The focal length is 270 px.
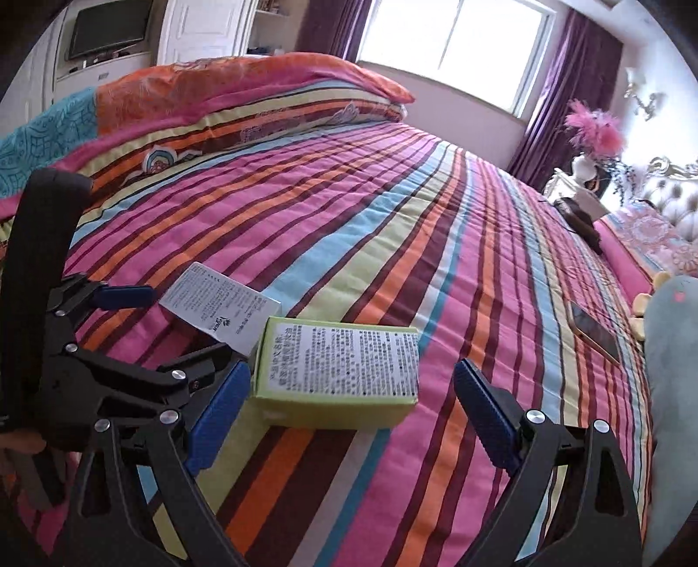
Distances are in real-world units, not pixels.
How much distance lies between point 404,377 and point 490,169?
39.01 inches

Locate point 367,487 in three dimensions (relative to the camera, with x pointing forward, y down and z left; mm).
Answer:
(126, 118, -9)

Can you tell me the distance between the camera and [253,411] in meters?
0.145

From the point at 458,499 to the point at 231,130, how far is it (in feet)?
1.852

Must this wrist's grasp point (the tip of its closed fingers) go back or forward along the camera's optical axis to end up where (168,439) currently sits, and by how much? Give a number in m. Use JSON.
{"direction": "back", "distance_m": 0.077}

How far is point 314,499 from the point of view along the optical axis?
0.115 metres

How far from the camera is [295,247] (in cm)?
24.9

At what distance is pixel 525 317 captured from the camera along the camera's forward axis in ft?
0.867

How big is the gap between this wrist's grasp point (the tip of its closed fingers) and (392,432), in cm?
6.7

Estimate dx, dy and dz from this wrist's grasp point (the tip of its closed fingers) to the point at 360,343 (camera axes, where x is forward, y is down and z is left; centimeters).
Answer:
(0.5, -0.8, -0.3)

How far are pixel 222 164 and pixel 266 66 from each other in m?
0.293

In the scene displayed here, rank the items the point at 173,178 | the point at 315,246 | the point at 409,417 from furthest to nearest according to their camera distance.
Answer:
1. the point at 173,178
2. the point at 315,246
3. the point at 409,417

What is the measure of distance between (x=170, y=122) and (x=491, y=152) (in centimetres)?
238.2

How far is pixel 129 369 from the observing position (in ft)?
0.272

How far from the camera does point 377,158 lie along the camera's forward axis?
0.510 meters

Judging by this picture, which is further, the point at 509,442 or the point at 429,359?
the point at 429,359

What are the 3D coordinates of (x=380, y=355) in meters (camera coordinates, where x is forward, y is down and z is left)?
(0.132, 0.034, -0.014)

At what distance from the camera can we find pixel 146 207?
0.806 ft

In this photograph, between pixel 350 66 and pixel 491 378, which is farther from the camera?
pixel 350 66

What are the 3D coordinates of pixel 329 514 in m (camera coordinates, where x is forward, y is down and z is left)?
(0.110, 0.127, 0.013)

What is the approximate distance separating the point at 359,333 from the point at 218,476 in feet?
0.388

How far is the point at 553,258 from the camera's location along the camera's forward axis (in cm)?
42.5

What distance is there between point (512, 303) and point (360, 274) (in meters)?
0.187

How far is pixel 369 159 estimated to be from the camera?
493 mm

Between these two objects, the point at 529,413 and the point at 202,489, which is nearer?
the point at 529,413

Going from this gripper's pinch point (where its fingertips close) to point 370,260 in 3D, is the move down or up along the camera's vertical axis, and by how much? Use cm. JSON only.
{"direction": "up", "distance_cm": 6.4}

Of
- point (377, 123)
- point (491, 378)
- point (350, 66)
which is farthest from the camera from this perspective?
point (377, 123)
